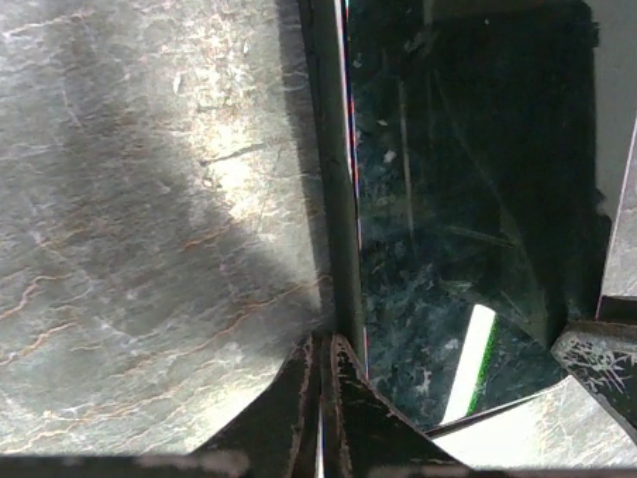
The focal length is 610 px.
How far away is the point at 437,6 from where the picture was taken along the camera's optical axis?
0.392ft

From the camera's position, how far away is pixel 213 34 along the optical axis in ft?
0.374

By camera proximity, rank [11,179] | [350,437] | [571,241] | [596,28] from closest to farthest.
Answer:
[350,437], [11,179], [596,28], [571,241]

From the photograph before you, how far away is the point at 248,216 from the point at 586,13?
86 millimetres

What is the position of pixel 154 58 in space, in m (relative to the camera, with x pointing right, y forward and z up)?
(-0.029, 0.112, 0.032)

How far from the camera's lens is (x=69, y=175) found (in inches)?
4.46

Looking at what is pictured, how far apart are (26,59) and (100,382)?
0.067m

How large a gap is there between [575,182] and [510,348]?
0.154 feet

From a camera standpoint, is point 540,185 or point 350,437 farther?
point 540,185

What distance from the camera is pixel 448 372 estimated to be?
0.157 meters

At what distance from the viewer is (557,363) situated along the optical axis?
17.2 centimetres

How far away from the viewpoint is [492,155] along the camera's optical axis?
0.138 meters

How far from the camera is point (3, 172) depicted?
4.28 inches

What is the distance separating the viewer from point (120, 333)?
0.129 meters

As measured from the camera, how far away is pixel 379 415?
92 millimetres

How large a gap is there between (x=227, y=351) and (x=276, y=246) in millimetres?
28

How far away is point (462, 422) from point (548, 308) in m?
0.047

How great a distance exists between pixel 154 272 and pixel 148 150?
0.026 metres

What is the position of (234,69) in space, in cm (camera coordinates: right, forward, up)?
(-1.6, 11.8, 3.2)

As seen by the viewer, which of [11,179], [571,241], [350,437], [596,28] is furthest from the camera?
[571,241]

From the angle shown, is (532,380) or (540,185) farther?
(532,380)

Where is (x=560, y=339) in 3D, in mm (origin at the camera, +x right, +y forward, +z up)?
(67, 166, -28)

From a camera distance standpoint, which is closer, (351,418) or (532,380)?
(351,418)
